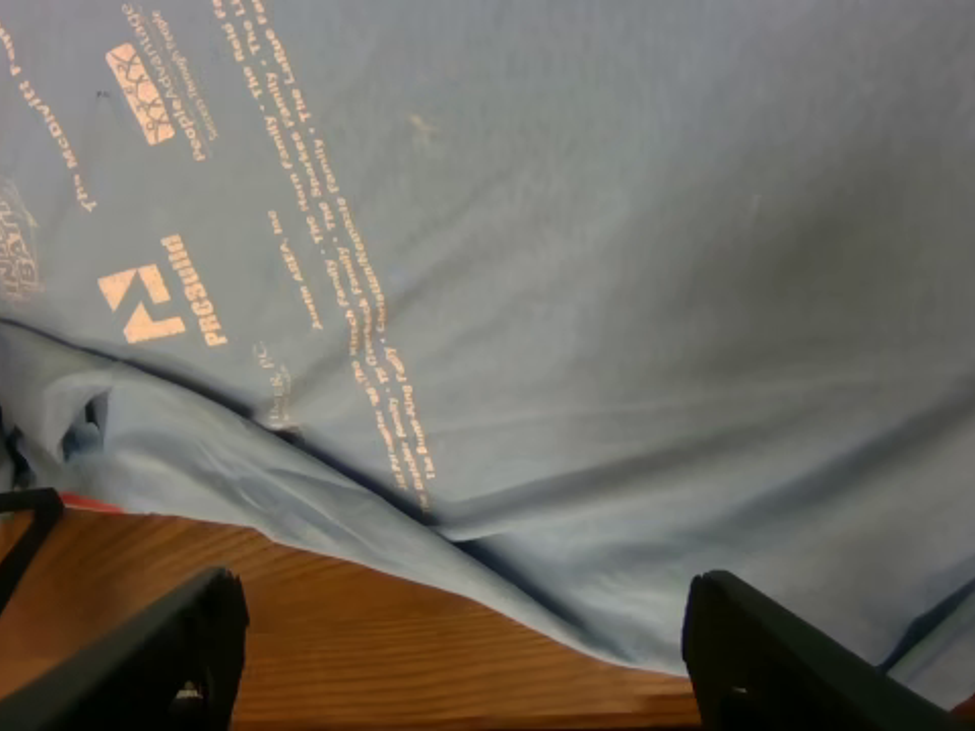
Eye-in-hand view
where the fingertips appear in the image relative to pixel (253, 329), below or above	below
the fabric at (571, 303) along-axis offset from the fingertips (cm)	17.0
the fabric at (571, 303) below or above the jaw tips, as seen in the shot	above
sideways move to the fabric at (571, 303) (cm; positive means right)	4.1
